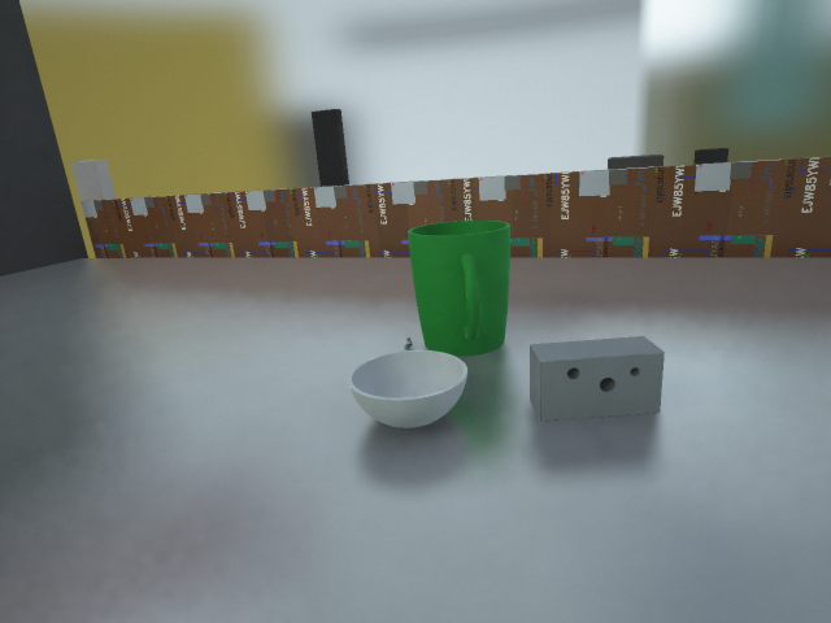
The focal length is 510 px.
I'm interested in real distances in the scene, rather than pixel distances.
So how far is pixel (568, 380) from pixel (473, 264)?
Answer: 0.123 metres
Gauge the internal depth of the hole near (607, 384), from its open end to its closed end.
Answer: 0.014 metres
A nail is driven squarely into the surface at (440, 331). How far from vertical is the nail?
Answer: 83°
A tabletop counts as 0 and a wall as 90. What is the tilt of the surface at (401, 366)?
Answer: 69°
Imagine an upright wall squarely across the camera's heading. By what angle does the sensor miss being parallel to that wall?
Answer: 17°
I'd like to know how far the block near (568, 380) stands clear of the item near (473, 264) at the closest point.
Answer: 0.061 metres
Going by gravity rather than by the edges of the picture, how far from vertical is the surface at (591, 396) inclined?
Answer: 0°
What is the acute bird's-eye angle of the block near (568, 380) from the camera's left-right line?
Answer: 1°
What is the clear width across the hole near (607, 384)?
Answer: 0.010 metres
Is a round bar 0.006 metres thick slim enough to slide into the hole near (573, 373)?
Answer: yes
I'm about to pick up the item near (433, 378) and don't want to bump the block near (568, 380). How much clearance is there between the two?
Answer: 0.046 metres
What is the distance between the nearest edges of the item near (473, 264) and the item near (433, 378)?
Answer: 0.040 metres
